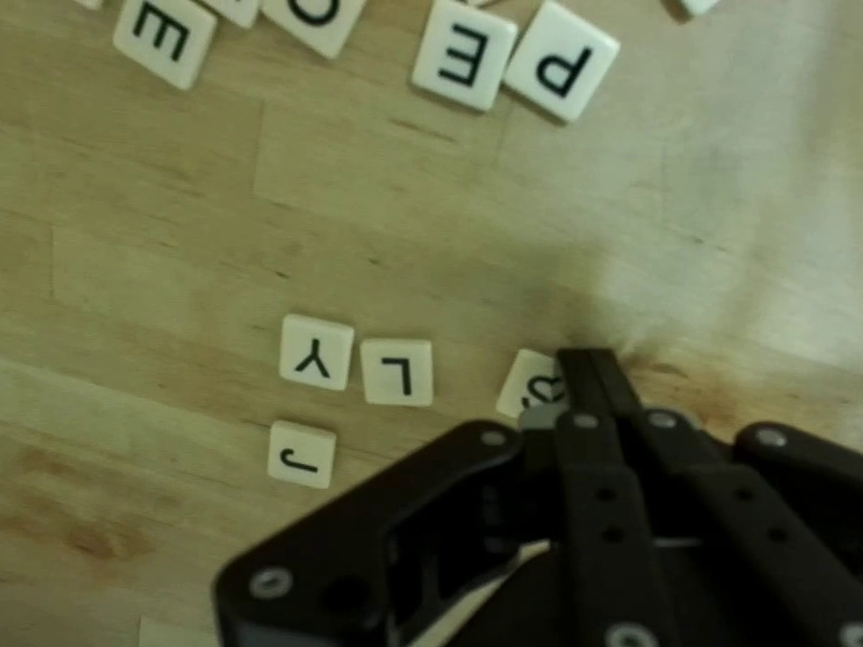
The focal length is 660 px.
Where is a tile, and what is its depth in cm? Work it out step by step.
Pixel: (567, 52)
Edge pixels: (522, 39), (598, 84)
Size in pixels = √((598 − 522)² + (84 − 39)²) = 88 px
Physical size ≈ 1.9 cm
Depth = focal length × physical size ÷ size in pixels = 660 × 1.9 ÷ 88 = 14.2 cm
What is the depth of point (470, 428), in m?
0.122
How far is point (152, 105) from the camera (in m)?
0.158
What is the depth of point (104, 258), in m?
0.176
